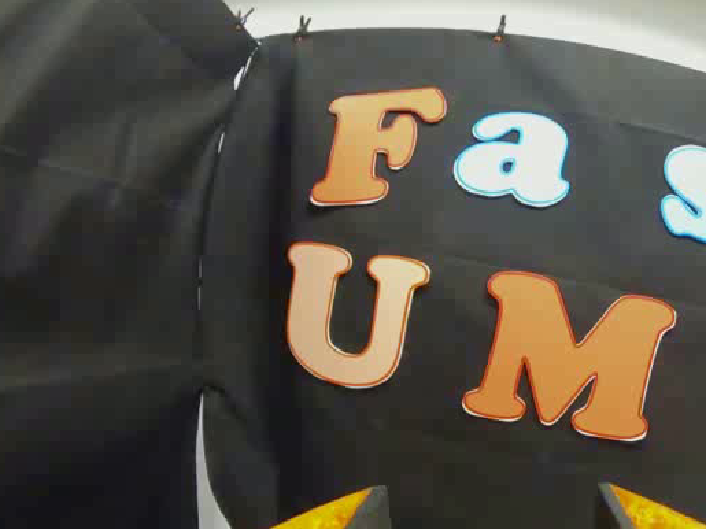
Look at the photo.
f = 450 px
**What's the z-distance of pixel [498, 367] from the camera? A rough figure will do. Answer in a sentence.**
The camera is separated from pixel [498, 367] by 0.75m.

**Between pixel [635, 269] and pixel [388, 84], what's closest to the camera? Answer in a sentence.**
In the comparison between pixel [635, 269] and pixel [388, 84], the closer to the camera is pixel [635, 269].

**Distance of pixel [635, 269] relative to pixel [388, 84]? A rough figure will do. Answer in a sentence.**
The straight-line distance between pixel [388, 84] and pixel [635, 269] is 0.73m.

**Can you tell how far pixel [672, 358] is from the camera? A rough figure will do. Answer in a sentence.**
The range from the camera to pixel [672, 358] is 0.63m.

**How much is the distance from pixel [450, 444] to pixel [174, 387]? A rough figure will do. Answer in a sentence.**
Pixel [174, 387] lies at a distance from pixel [450, 444] of about 0.65m.

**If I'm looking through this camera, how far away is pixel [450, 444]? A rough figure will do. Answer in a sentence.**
From where the picture was taken, pixel [450, 444] is about 0.77m away.

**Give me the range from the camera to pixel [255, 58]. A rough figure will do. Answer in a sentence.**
Pixel [255, 58] sits 1.14m from the camera.

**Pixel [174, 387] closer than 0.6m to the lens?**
Nope.

